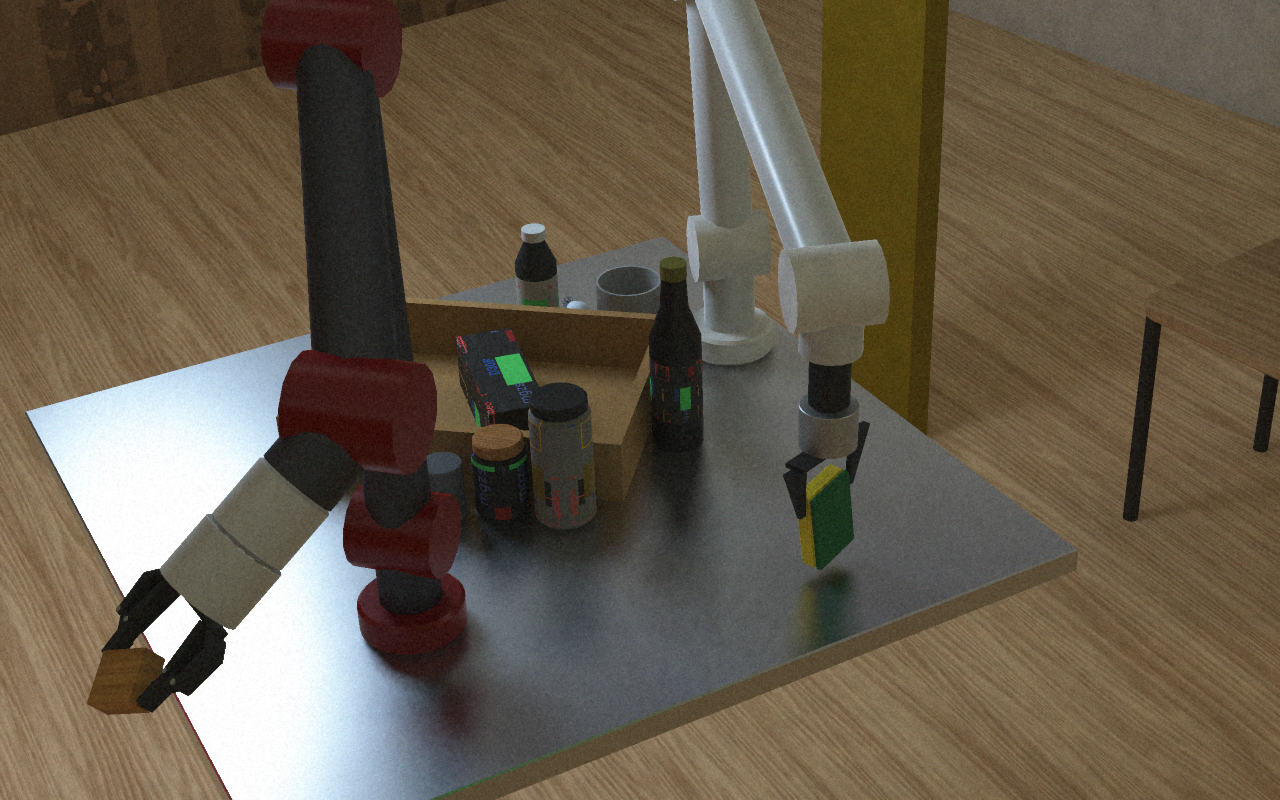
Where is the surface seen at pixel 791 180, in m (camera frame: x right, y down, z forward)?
(0.152, -0.220, 1.899)

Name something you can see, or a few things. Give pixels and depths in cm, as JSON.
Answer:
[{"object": "jar", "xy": [500, 472], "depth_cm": 204.6}]

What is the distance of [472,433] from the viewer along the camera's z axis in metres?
2.105

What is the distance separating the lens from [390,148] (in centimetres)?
519.4

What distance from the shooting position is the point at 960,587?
1.954 metres

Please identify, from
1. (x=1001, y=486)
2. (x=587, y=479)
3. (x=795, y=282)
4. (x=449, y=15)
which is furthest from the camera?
(x=449, y=15)

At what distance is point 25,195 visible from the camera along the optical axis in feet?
16.436

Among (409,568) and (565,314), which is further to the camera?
(565,314)

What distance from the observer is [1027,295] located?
14.233 ft

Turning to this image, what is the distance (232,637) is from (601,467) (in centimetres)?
44.0

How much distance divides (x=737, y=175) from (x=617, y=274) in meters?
0.242

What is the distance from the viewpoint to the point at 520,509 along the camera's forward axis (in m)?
2.080

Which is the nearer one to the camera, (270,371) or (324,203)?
(324,203)

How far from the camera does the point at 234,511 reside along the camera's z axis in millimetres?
1375

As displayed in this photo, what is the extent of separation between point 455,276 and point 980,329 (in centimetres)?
124.3

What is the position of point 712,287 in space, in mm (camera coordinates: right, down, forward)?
(89, -139, 2335)

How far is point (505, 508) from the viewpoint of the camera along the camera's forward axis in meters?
2.070

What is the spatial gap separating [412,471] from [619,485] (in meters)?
0.713
